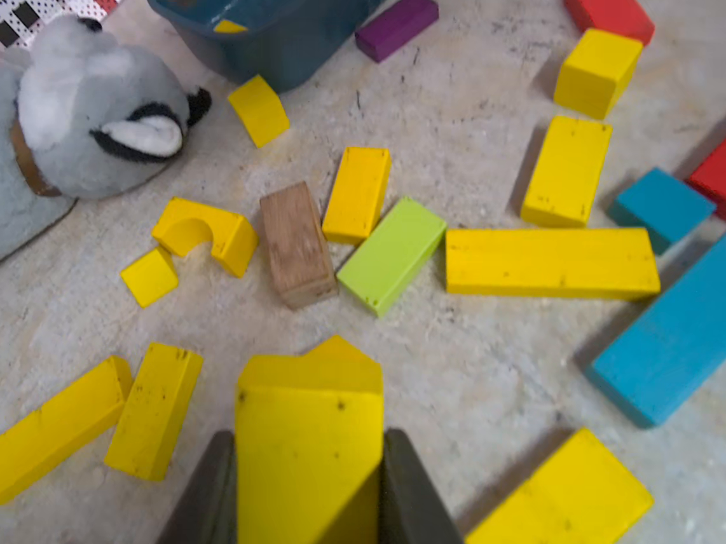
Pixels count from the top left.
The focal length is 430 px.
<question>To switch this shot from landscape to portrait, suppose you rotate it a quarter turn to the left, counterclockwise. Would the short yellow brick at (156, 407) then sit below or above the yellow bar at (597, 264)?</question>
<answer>Below</answer>
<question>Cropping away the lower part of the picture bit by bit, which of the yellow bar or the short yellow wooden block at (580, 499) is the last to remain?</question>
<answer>The yellow bar</answer>
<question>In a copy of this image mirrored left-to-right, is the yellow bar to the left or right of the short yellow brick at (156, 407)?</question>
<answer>Left</answer>
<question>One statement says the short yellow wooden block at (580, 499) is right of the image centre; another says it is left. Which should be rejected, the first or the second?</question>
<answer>The second</answer>
